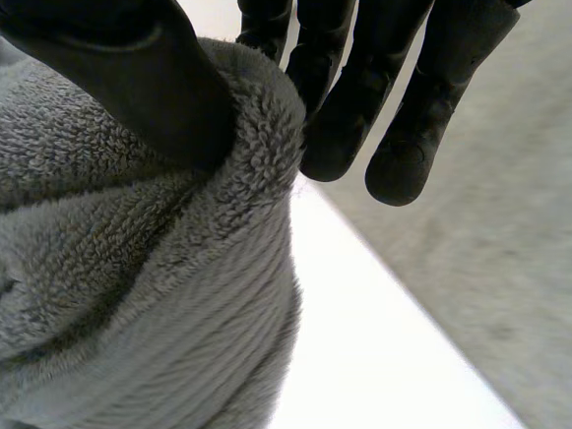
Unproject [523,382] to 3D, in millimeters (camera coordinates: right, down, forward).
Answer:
(353, 250, 592)

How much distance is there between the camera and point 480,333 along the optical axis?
24.80 inches

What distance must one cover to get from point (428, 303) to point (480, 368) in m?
0.12

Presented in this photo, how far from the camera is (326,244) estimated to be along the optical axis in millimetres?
658

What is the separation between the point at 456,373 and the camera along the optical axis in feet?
1.90

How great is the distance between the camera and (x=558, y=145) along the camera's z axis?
1.932 feet

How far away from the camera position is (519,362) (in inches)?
23.49

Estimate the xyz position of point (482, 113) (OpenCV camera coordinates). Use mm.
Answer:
(330, -170, 654)

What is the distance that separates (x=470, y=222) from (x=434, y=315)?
16.8 centimetres

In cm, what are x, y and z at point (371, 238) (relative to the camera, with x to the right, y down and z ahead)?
(16.4, 4.6, 75.3)

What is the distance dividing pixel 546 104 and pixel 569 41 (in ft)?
0.32

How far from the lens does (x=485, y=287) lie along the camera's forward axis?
2.071 feet

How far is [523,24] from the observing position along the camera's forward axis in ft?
2.06

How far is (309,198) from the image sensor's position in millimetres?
764

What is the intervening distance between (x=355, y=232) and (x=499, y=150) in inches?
11.19

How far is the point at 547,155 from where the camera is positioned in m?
0.60

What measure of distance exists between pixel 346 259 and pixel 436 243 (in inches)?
6.43

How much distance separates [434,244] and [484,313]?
13.2 centimetres
